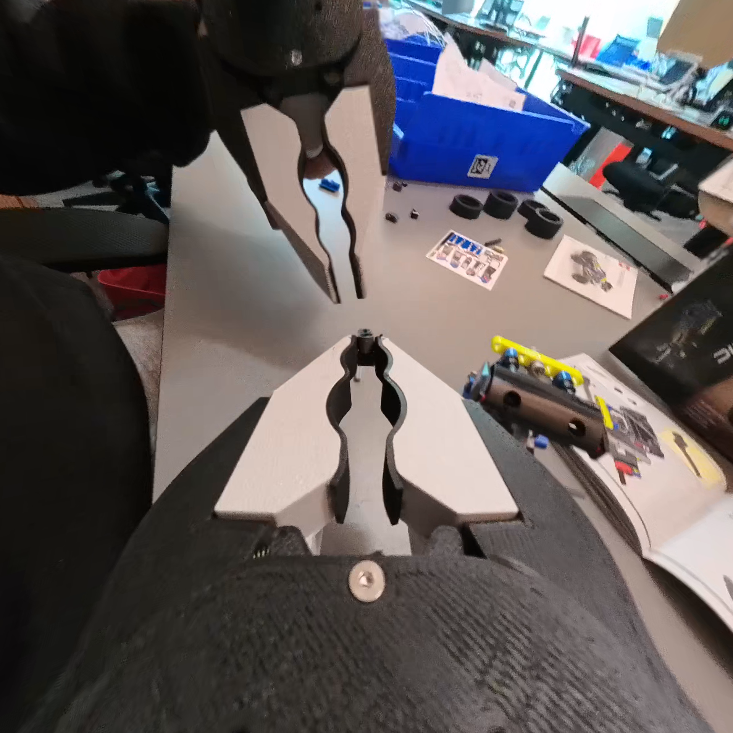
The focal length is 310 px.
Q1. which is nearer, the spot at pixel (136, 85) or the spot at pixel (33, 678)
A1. the spot at pixel (33, 678)

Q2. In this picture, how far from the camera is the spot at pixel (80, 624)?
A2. about 12.4 cm

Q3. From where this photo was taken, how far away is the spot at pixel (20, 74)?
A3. about 19.6 cm

